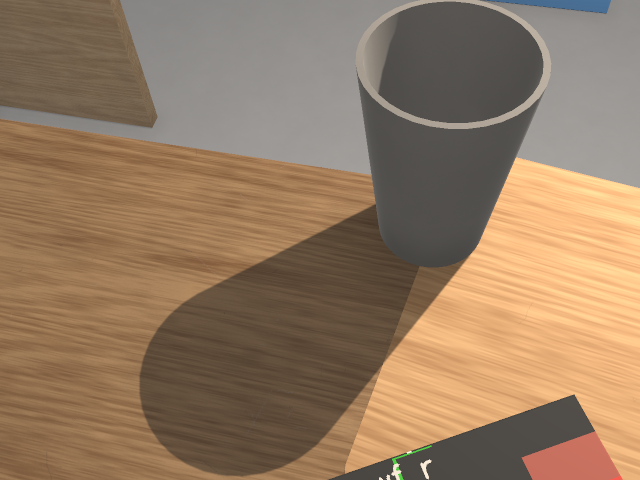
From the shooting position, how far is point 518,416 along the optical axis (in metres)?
0.284

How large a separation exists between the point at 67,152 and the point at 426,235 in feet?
0.733

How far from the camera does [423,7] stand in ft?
1.038

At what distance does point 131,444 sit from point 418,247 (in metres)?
0.163

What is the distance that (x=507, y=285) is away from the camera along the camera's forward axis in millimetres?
365

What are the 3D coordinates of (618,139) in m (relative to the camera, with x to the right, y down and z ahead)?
(0.624, -0.210, 1.523)

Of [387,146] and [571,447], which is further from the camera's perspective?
[387,146]

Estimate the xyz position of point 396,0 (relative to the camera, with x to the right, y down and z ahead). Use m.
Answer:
(0.191, -0.598, 1.818)

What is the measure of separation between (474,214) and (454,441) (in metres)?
0.106

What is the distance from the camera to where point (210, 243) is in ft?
1.275

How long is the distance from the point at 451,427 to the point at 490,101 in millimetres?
151

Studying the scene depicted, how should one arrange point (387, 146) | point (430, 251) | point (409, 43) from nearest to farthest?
1. point (387, 146)
2. point (409, 43)
3. point (430, 251)

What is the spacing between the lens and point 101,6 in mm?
1344

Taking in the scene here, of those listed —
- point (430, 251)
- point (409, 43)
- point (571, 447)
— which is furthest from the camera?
point (430, 251)

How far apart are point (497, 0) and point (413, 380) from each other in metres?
1.638

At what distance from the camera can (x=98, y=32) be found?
140.0 cm

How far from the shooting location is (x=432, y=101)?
14.03 inches

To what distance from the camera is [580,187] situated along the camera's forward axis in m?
0.398

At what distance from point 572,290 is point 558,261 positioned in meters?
0.018

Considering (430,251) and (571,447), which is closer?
(571,447)

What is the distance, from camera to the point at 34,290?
37.7 cm

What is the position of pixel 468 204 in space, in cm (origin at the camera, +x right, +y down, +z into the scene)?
(6.6, -1.6, 32.2)
